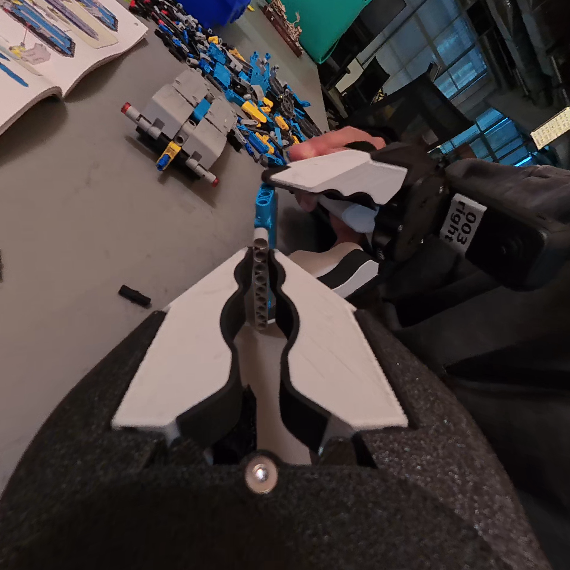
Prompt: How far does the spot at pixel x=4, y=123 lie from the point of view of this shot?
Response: About 13.2 cm.

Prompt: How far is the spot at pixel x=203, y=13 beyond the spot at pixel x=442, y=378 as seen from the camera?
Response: It's 8.1 cm farther away.

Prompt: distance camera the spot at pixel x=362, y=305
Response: The spot at pixel x=362, y=305 sits about 32.9 cm away.

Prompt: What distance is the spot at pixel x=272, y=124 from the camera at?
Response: About 41.8 cm from the camera.

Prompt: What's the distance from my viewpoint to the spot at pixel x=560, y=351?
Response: About 28.1 cm.

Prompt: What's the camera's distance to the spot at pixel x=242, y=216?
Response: Roughly 27.7 cm.

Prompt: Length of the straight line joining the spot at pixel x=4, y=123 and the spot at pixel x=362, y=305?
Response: Best guess: 30.7 cm.

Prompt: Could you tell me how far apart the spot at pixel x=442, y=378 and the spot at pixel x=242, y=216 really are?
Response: About 27.6 cm.

